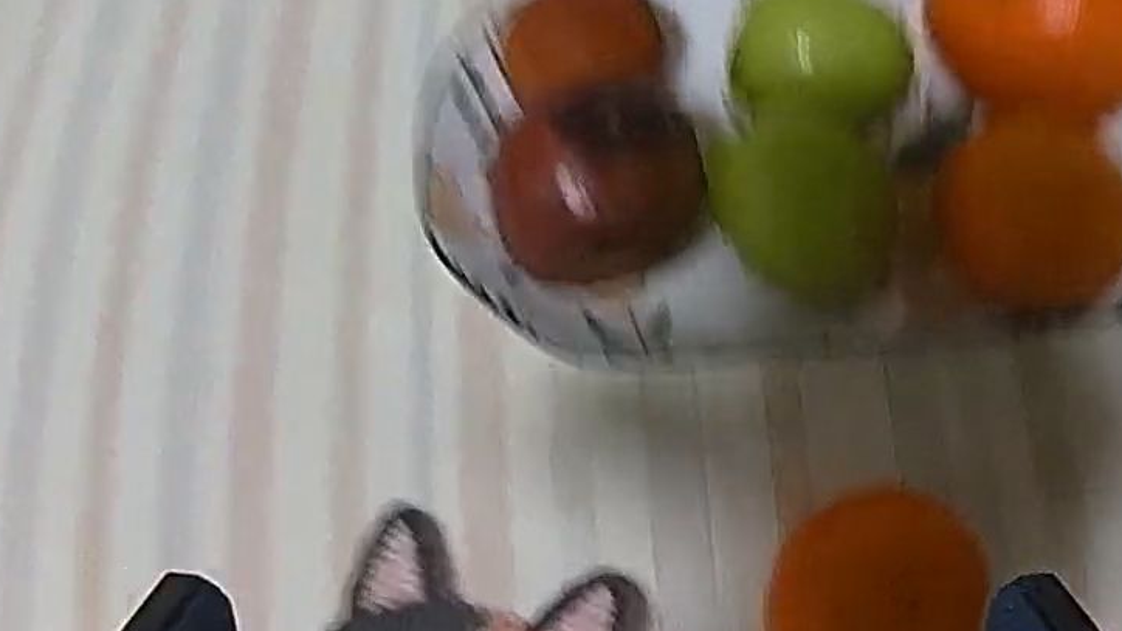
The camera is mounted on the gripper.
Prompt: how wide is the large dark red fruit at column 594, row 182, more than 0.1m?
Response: No.

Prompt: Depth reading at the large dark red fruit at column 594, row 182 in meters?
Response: 0.254m.

